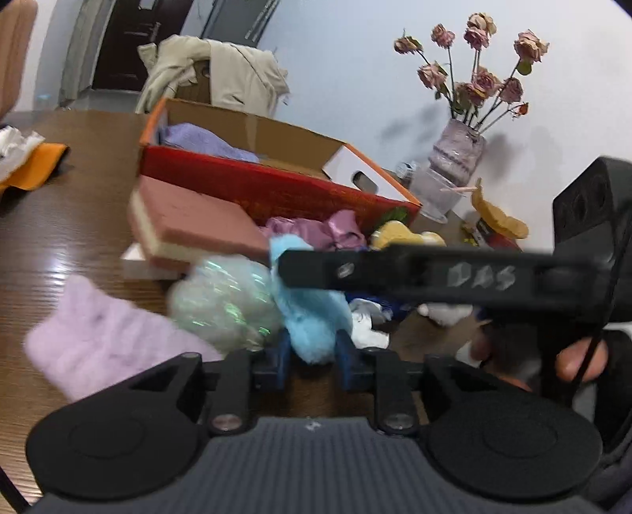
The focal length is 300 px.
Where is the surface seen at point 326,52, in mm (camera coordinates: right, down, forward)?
(66, -1227, 1390)

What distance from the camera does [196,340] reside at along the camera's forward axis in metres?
0.126

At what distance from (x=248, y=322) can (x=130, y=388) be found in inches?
3.14

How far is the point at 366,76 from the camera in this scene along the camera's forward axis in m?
1.138

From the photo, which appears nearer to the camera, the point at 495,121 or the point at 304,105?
the point at 495,121

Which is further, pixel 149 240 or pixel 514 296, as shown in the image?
pixel 149 240

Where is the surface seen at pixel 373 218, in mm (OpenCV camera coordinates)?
(69, -54, 340)

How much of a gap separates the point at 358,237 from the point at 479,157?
2.159ft

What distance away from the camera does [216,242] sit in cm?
18.0

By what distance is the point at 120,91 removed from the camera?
3004 millimetres

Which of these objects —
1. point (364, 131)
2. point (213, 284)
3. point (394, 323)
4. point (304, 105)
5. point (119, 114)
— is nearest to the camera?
point (213, 284)

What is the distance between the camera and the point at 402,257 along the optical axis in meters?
0.095

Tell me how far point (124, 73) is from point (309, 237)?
473.1cm

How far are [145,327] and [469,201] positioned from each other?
2.906 feet

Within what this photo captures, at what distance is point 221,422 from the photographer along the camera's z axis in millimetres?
59

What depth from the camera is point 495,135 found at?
27.11 inches

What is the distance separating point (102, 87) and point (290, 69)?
338.1 centimetres

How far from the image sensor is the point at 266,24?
218.3cm

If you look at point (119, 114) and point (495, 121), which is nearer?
point (119, 114)

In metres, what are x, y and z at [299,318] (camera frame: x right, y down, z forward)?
(-0.008, 0.028, 0.149)

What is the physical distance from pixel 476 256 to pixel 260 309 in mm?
104

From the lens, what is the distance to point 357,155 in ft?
1.573

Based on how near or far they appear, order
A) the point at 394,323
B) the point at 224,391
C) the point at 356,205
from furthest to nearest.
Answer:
the point at 356,205 > the point at 394,323 > the point at 224,391
